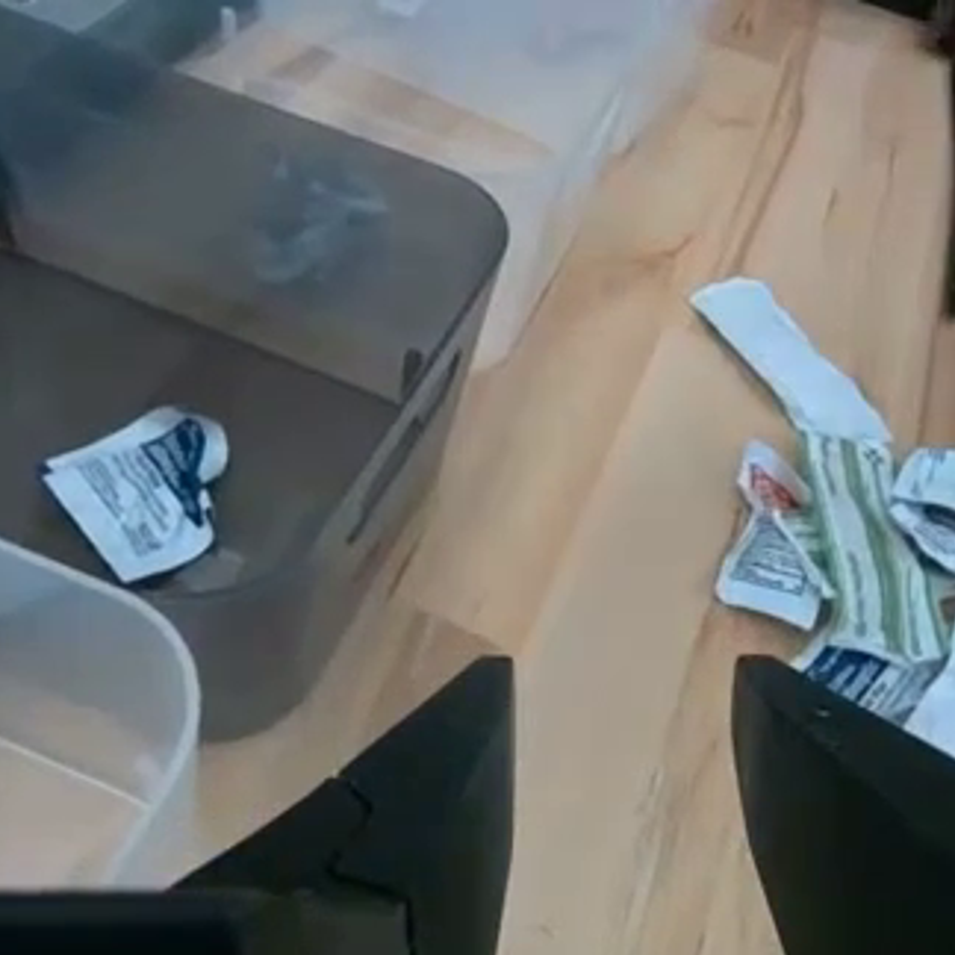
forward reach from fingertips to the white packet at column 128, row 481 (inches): 6
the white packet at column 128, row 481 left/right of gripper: left
